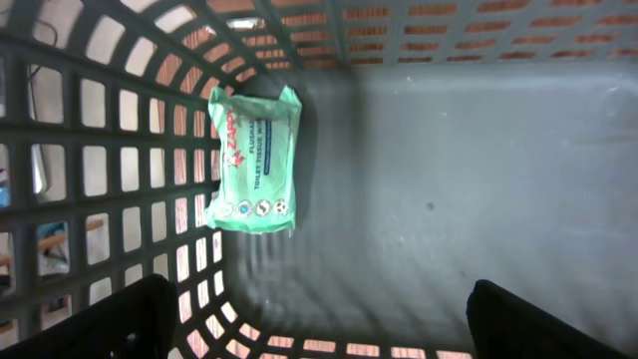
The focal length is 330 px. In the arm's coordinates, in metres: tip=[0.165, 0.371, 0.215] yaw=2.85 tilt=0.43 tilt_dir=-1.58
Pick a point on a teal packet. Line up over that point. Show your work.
Teal packet: at (253, 204)
Going straight down, the gripper lands at: (346, 210)
Gap right in the picture ≈ -0.069 m
Gap up in the picture ≈ 0.007 m
Picture right, in the arm's axes = (cos(yaw), sin(yaw)) = (cos(2.85), sin(2.85)) = (-0.958, 0.287)
Picture up, in the arm's axes = (-sin(yaw), cos(yaw)) = (-0.287, -0.958)
Move = gap right × picture right + gap up × picture up = -0.069 × (-0.958, 0.287) + 0.007 × (-0.287, -0.958) = (0.064, -0.027) m
Target = tip + move = (0.165, 0.371) + (0.064, -0.027) = (0.229, 0.344) m
Distance to move = √(0.064² + (-0.027)²) = 0.069 m
Lined up already (within 0.02 m)? 0.069 ≥ 0.02, so no
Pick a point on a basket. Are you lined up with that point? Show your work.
Basket: at (402, 68)
Going straight down, the gripper lands at: (346, 210)
Gap right in the picture ≈ 0.043 m
Gap up in the picture ≈ 0.115 m
Picture right, in the arm's axes = (cos(yaw), sin(yaw)) = (cos(2.85), sin(2.85)) = (-0.958, 0.287)
Picture up, in the arm's axes = (-sin(yaw), cos(yaw)) = (-0.287, -0.958)
Move = gap right × picture right + gap up × picture up = 0.043 × (-0.958, 0.287) + 0.115 × (-0.287, -0.958) = (-0.074, -0.098) m
Target = tip + move = (0.165, 0.371) + (-0.074, -0.098) = (0.091, 0.273) m
Distance to move = √((-0.074)² + (-0.098)²) = 0.123 m
Lined up (within 0.02 m)? 0.123 ≥ 0.02, so no
